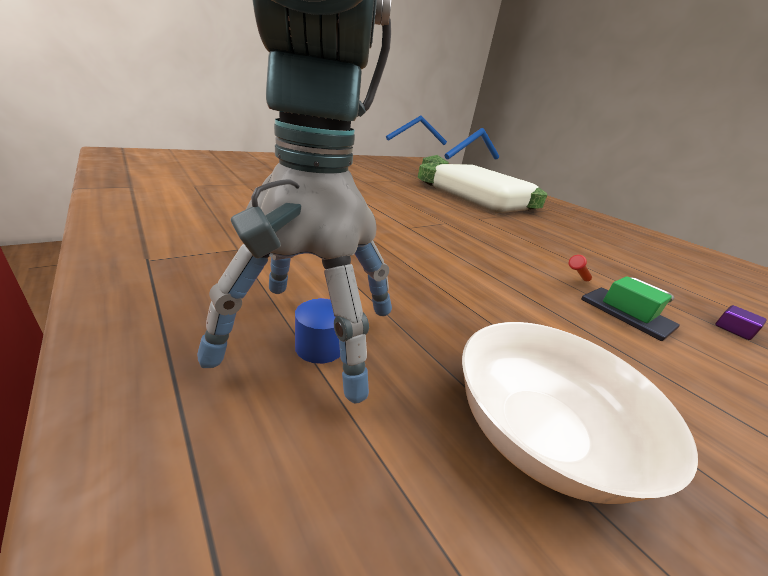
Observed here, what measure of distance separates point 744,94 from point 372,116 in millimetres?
2797

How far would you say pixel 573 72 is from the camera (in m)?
3.301

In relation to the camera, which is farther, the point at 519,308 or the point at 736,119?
the point at 736,119

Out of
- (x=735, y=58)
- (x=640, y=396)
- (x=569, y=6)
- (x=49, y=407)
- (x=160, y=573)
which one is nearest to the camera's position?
(x=160, y=573)

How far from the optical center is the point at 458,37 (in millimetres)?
2927

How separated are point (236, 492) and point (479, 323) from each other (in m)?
0.330

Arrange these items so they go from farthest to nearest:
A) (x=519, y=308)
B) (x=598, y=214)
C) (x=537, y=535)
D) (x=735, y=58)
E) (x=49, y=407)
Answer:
1. (x=735, y=58)
2. (x=598, y=214)
3. (x=519, y=308)
4. (x=49, y=407)
5. (x=537, y=535)

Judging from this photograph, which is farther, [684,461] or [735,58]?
[735,58]

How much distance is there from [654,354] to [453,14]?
3382 millimetres

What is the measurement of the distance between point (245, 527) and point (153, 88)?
2.530m

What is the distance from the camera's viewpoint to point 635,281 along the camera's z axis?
0.519m

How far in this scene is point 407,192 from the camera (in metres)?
1.005

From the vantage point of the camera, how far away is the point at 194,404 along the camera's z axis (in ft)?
0.913

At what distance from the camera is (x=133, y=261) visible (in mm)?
458

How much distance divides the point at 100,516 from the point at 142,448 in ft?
0.148

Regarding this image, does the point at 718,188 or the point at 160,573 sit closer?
the point at 160,573

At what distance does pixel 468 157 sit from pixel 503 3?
1.646 m

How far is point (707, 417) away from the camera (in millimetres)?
349

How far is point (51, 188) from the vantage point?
6.231ft

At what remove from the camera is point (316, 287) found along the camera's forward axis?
46.5 cm

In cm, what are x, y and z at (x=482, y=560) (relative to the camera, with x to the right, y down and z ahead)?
(6.3, 17.4, 21.0)

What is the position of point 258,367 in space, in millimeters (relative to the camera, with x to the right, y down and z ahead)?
(-123, 78, 323)

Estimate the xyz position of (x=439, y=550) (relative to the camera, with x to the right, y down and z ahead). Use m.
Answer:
(0.036, 0.169, 0.212)
